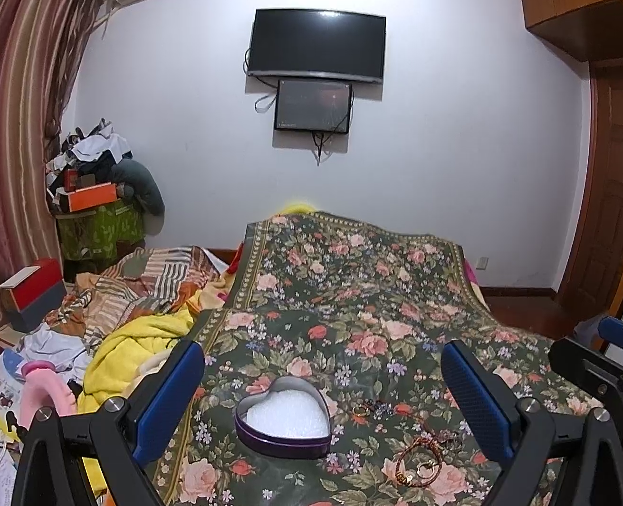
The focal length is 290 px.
### I want to know how far the point at (407,441) is from the point at (194,43).
A) 198.4 cm
B) 127.3 cm
A

### Depth to the point at (321,405), please.
A) 28.7 cm
B) 40.4 cm
A

### What's the camera's distance to the point at (367,25)?
A) 123.3 cm
B) 59.4 cm
C) 28.6 cm
A

### Quick one: depth of the point at (407,441)?
A) 26.8 cm
B) 52.1 cm
C) 13.8 cm
D) 101.1 cm
A

